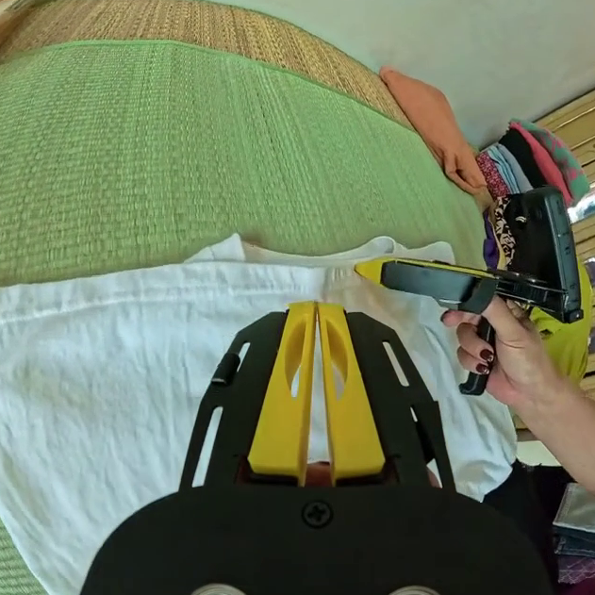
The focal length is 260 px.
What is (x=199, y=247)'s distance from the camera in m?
0.198

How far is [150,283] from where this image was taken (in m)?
0.156

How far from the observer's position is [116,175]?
17.6 cm

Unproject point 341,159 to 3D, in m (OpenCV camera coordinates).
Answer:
(0.059, -0.193, 0.342)

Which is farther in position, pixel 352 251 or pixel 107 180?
pixel 352 251

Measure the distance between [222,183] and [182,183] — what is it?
0.121 ft

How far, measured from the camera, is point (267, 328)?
105 mm

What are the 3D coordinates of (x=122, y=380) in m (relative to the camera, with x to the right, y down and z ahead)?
(-0.100, 0.045, 0.128)

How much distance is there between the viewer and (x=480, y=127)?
38.04 inches

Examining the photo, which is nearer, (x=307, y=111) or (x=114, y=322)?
(x=114, y=322)

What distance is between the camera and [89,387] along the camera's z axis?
0.117 meters

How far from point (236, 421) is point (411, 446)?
0.162 feet

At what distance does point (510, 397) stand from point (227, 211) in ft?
0.975

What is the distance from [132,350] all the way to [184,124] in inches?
8.66

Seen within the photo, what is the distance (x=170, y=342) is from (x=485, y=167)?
1280mm

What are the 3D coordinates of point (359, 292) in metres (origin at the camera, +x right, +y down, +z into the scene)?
(0.062, -0.005, 0.261)

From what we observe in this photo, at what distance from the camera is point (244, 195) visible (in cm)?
23.7

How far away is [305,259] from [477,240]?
561mm

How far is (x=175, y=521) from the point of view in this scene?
1.62 inches

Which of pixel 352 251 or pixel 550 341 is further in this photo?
pixel 550 341

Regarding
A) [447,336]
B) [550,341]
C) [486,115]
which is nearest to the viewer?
[447,336]

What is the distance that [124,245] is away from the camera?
0.168 meters

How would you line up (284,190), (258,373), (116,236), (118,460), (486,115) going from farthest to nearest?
(486,115) > (284,190) > (116,236) > (118,460) > (258,373)
